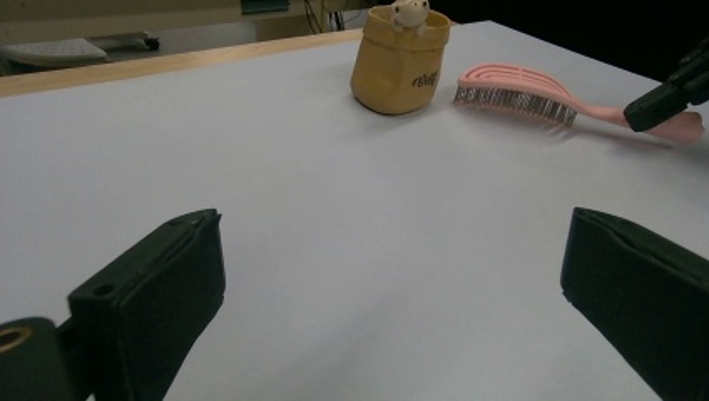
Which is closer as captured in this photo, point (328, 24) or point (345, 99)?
point (345, 99)

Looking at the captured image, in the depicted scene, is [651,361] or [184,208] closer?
[651,361]

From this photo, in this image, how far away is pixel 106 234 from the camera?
0.648 feet

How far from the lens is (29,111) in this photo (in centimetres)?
28.0

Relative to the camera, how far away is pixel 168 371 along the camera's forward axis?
0.068m

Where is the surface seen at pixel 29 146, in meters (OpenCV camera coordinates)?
(-0.224, -0.038, 0.247)

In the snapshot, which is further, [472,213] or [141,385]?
[472,213]

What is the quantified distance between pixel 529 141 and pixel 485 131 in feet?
0.131

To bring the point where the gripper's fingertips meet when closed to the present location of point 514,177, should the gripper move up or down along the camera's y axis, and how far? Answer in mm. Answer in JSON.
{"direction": "up", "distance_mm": 25}

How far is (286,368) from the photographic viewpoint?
0.154 metres

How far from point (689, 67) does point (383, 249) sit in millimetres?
323

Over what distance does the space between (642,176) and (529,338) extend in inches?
8.78

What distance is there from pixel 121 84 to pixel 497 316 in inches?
14.17

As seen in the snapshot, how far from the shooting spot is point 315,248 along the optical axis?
0.207 meters

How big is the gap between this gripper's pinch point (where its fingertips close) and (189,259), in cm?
5.9

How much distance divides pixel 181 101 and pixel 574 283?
1.066 feet

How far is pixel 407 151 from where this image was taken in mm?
295

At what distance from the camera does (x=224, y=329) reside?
164 millimetres

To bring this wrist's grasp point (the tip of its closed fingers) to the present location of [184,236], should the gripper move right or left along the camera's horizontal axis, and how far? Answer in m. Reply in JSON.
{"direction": "left", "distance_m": 0.045}

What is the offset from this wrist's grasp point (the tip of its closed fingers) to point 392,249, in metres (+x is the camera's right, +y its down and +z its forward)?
(0.012, 0.021, 0.099)

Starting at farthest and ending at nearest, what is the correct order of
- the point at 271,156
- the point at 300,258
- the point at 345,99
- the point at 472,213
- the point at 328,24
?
the point at 328,24 → the point at 345,99 → the point at 271,156 → the point at 472,213 → the point at 300,258

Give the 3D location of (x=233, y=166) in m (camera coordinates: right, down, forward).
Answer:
(-0.086, -0.024, 0.255)

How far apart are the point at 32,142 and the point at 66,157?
3.3 cm

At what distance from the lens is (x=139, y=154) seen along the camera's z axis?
25.3 centimetres

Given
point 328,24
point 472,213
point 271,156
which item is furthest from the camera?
point 328,24

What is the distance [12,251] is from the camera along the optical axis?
183mm

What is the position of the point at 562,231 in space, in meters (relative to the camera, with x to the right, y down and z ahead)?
(0.139, 0.020, 0.241)
